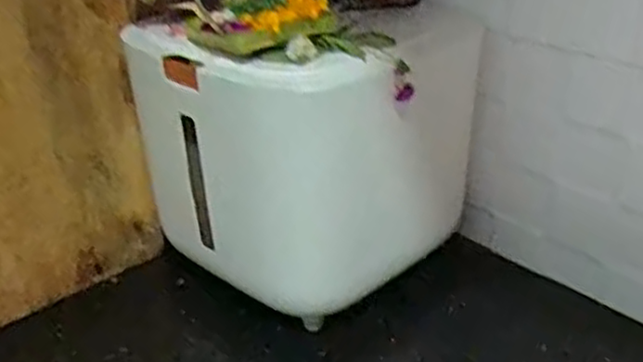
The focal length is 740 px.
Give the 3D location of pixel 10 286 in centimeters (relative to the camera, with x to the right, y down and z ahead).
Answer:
(-29.0, 9.8, 70.3)

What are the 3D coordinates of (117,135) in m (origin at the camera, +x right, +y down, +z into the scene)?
(-0.201, -0.044, 0.737)

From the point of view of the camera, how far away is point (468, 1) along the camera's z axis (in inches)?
27.50

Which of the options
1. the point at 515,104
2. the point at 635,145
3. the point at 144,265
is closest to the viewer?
the point at 635,145

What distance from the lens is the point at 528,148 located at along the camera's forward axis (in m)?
0.676

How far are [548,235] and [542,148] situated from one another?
3.28 inches

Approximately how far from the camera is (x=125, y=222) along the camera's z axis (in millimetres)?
754

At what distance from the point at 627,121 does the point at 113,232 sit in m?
0.494

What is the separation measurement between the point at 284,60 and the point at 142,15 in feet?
0.666

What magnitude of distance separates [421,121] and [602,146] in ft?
0.524

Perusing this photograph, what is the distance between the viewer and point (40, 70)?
0.665 m

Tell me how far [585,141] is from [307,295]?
0.278 meters

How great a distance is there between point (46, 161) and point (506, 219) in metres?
0.443

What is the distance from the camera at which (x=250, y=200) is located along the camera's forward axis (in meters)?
0.645

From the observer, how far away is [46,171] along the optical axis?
71.1cm

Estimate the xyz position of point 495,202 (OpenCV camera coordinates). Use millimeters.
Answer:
(170, 21, 723)

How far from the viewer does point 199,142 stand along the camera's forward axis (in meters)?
0.622

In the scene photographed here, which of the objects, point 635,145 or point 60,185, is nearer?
point 635,145

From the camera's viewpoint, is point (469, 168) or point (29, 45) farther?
point (469, 168)

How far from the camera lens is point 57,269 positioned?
726 mm

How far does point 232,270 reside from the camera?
0.667 metres

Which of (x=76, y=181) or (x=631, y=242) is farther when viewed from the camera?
(x=76, y=181)

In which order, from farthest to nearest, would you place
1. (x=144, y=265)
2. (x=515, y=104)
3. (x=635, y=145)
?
(x=144, y=265) > (x=515, y=104) > (x=635, y=145)
